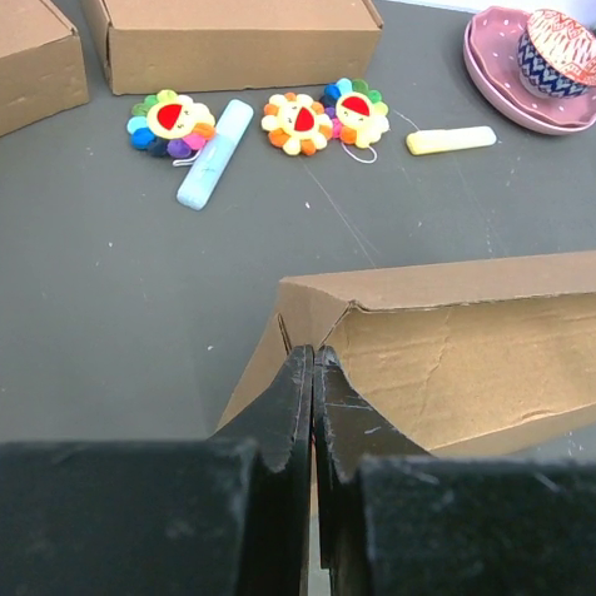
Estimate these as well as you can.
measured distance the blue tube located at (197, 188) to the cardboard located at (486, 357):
0.27 meters
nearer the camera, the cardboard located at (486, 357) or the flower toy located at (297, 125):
The cardboard
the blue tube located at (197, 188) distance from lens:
0.39 meters
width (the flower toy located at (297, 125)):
0.07 meters
